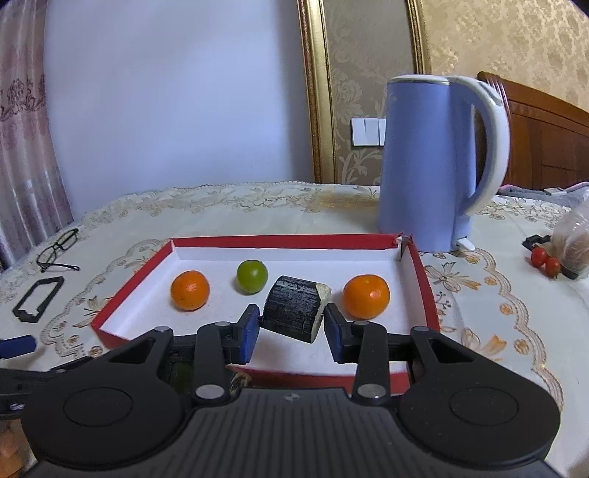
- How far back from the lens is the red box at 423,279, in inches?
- 9.4 in
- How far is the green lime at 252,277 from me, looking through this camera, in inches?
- 11.2 in
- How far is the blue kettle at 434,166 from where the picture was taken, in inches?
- 11.5 in
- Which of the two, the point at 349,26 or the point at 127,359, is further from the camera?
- the point at 349,26
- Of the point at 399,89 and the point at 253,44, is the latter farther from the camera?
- yes
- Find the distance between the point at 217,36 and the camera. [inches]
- 29.3 in
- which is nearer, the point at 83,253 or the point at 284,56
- the point at 83,253
